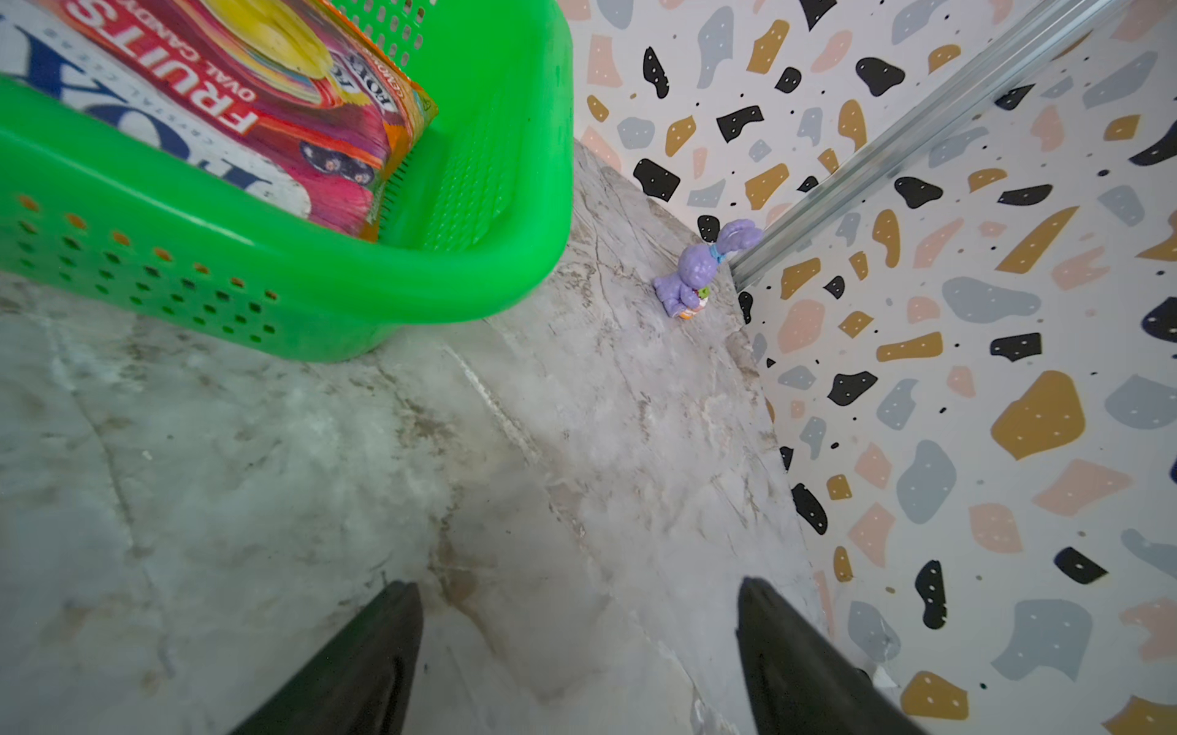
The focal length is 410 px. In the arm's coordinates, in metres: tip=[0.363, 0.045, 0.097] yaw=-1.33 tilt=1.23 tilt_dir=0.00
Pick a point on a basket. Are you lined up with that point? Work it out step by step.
Basket: at (120, 225)
Spot straight below the gripper: (452, 644)
Gap right in the picture ≈ -0.101 m
Gap up in the picture ≈ 0.037 m
Picture right, in the arm's axes = (cos(yaw), sin(yaw)) = (cos(-1.33), sin(-1.33)) = (0.238, -0.971)
Picture up, in the arm's axes = (-sin(yaw), cos(yaw)) = (0.971, 0.238)
Move = gap right * picture right + gap up * picture up = -0.101 * (0.238, -0.971) + 0.037 * (0.971, 0.238) = (0.012, 0.107) m
Goal = tip + move = (0.363, 0.045) + (0.012, 0.107) = (0.375, 0.152) m
Distance to move = sqrt(0.012^2 + 0.107^2) = 0.108 m
Lined up (within 0.02 m)? 0.108 >= 0.02, so no
